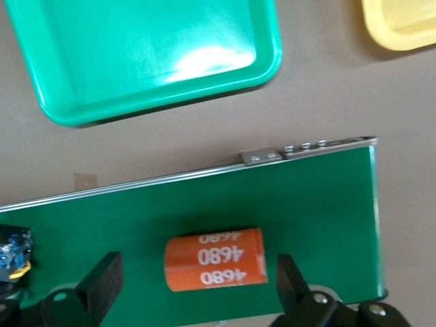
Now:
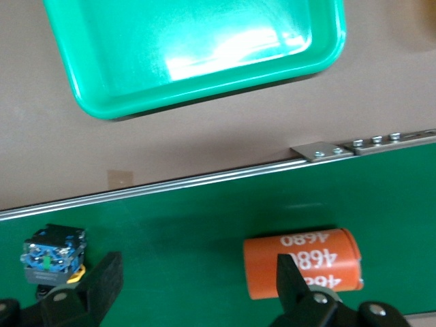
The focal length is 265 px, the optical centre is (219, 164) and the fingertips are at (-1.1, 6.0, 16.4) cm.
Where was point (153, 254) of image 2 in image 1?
[94, 252]
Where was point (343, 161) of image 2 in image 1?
[273, 165]
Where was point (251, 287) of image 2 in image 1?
[170, 280]
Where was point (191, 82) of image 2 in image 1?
[148, 92]
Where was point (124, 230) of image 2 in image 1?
[65, 229]
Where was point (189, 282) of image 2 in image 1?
[128, 277]
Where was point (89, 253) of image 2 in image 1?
[36, 250]
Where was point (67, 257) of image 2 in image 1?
[10, 254]
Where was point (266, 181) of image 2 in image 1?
[198, 184]
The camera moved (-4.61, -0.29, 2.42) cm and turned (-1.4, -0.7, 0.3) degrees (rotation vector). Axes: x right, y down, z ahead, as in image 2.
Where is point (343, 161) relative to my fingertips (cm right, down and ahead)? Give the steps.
Same point in image 1: (273, 165)
Lens distortion: small
Without the rotation = (273, 165) rotated by (1.4, 0.7, -0.3) degrees = (276, 158)
Shift in x = 276 − 343 = -67 px
Pixels from centre = 276 − 219 = 57 px
Depth = (focal length × move right − pixels from centre × move ahead) ÷ shift = (265 × (-4.61) − 57 × 2.42) ÷ (-67) = (-1221.65 − 137.94) ÷ (-67) = -1359.59 ÷ (-67) = 20.3 cm
Right of the camera = (x − centre x) × depth ÷ focal length = (343 − 219) × 20.3 ÷ 265 = 9.5 cm
Down from the camera = (y − centre y) × depth ÷ focal length = (161 − 164) × 20.3 ÷ 265 = -0.2 cm
From the fingertips = (right, down, depth) − fingertips = (9.5, -0.2, 20.3) − (-1.1, 6.0, 16.4) = (10.6, -6.2, 3.9) cm
Is that point where the fingertips would close? no
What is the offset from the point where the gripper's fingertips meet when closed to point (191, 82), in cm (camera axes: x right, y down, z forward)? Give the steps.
Same point in image 1: (148, 92)
Lens distortion: small
Without the rotation = (148, 92) rotated by (1.4, 0.7, -0.3) degrees = (151, 86)
Shift in x = 151 − 191 = -40 px
Pixels from centre = 151 − 219 = -68 px
Depth = (focal length × move right − pixels from centre × move ahead) ÷ shift = (265 × (-4.61) − (-68) × 2.42) ÷ (-40) = (-1221.65 − (-164.56)) ÷ (-40) = -1057.09 ÷ (-40) = 26.4 cm
Right of the camera = (x − centre x) × depth ÷ focal length = (191 − 219) × 26.4 ÷ 265 = -2.8 cm
Down from the camera = (y − centre y) × depth ÷ focal length = (82 − 164) × 26.4 ÷ 265 = -8.2 cm
From the fingertips = (right, down, depth) − fingertips = (-2.8, -8.2, 26.4) − (-1.1, 6.0, 16.4) = (-1.7, -14.2, 10.0) cm
Is that point where the fingertips would close? no
